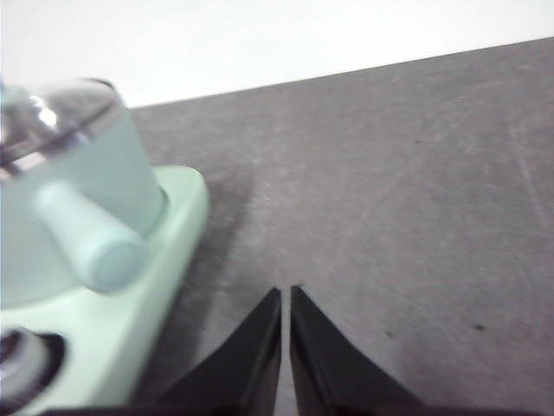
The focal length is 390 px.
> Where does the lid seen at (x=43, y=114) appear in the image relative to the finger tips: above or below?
above
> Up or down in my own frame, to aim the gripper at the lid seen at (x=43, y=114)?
up
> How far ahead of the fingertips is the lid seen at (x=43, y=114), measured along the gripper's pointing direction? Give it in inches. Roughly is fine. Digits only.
6
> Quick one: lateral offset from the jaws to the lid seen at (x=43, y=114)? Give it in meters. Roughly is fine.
left: 0.16
